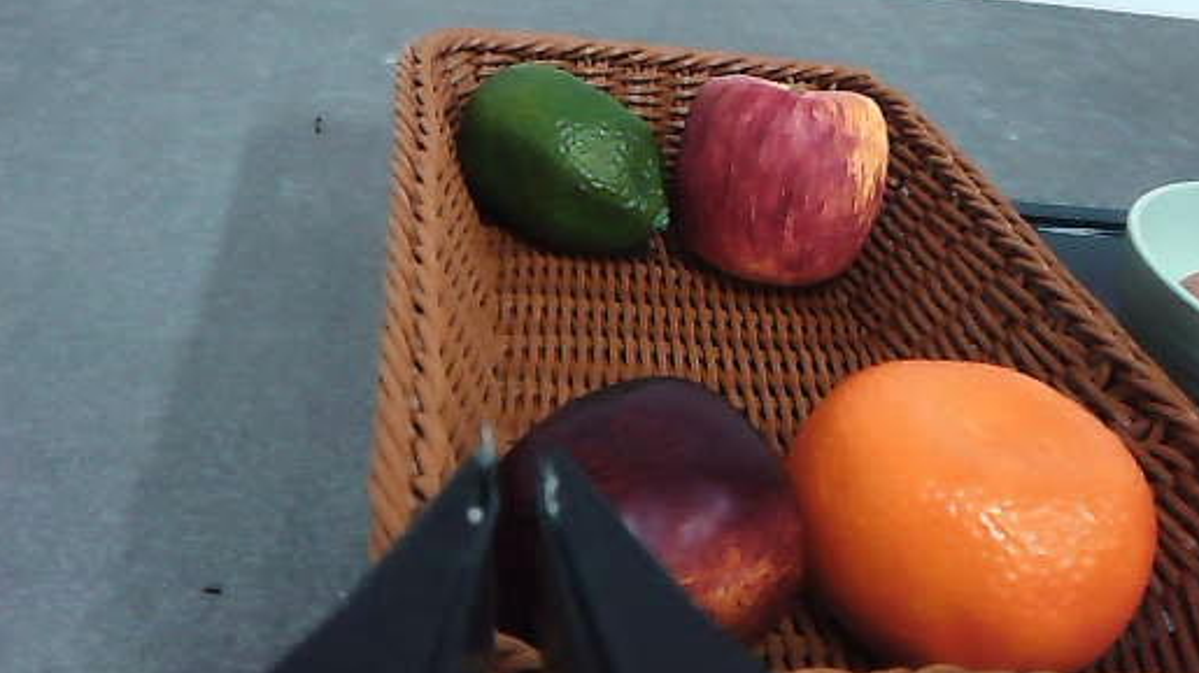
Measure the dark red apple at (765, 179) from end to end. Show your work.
Physical span ≈ 6.7 cm
Opposite edges: (678, 166), (881, 198)
Span in the image = √((881 - 678)² + (198 - 166)²) = 206 px
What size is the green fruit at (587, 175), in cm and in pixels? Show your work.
Physical span ≈ 8.1 cm
Opposite edges: (463, 110), (667, 218)
Span in the image = √((667 - 463)² + (218 - 110)²) = 231 px
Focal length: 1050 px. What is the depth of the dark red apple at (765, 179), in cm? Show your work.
Depth = focal length · physical span / span in the image = 1050 · 6.7 / 206 = 34.2 cm
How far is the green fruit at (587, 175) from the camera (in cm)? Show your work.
Depth = focal length · physical span / span in the image = 1050 · 8.1 / 231 = 36.8 cm
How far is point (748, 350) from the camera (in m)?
0.35
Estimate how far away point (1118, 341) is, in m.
0.28
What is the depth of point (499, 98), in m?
0.36
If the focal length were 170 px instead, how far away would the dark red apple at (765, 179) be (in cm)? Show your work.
Depth = focal length · physical span / span in the image = 170 · 6.7 / 206 = 5.5 cm
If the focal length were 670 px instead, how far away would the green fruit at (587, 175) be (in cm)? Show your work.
Depth = focal length · physical span / span in the image = 670 · 8.1 / 231 = 23.5 cm
